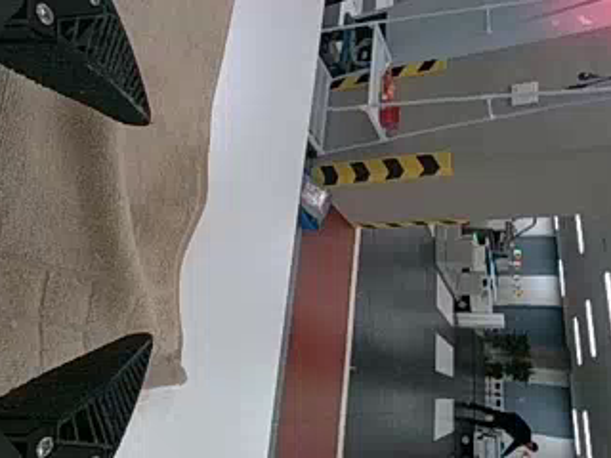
Of the spot at [604, 123] and the spot at [350, 422], which sits deeper in the scene? Answer in a sentence.
Answer:
Of the spot at [604, 123] and the spot at [350, 422], the camera is farther from the spot at [350, 422].
What depth does the camera see the spot at [258, 403] at (meters)? Answer in a sentence.
Answer:
The spot at [258, 403] appears at a camera distance of 0.44 metres.
Assess if the spot at [174, 153] is at a larger distance from the camera than the spot at [463, 252]. Write 1 for yes and 0 for no.
Answer:
0
How far is the spot at [604, 123] located from the spot at [512, 395] (meters)? Answer in a sentence.
Answer:
Between the spot at [604, 123] and the spot at [512, 395], the distance is 12.99 metres.
Does the gap between the lens and the spot at [512, 395] exceed 8 metres? Write 1 for yes and 0 for no.
Answer:
1
distance from camera to the spot at [56, 107] (meters)? Answer in a sentence.
Answer:
The spot at [56, 107] sits 0.27 metres from the camera.
Please give distance of the spot at [350, 422] from the spot at [174, 153]. (in meters) Answer in a sentence.
Answer:
The direct distance between the spot at [350, 422] and the spot at [174, 153] works out to 2.97 metres.
